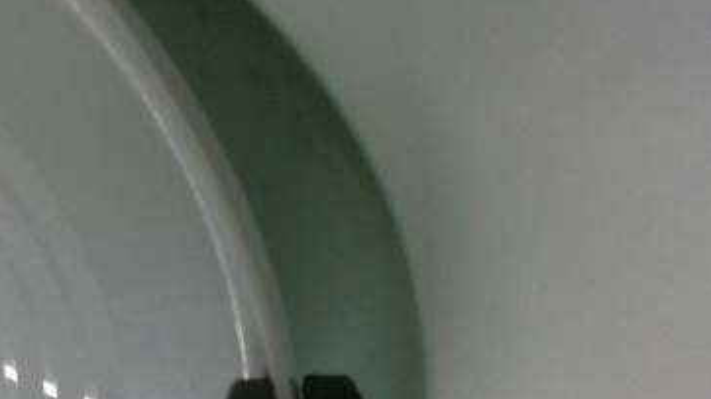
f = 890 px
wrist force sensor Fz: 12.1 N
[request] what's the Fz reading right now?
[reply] 12.1 N
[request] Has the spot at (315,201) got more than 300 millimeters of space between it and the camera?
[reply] No
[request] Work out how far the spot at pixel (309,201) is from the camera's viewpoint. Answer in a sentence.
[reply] That's 163 millimeters.
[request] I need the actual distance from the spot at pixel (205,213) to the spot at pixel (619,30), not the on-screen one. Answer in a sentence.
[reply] I get 76 millimeters.
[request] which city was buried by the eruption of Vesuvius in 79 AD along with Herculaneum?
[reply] Pompeii was buried along with Herculaneum.
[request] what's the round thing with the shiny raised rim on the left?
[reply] Looks like a bowl or plate
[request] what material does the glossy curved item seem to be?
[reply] Glazed ceramic or smooth plastic
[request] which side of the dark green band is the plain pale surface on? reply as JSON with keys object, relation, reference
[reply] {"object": "plain pale surface", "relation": "right of", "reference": "dark green band"}
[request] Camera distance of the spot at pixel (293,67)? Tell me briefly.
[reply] 158 millimeters.
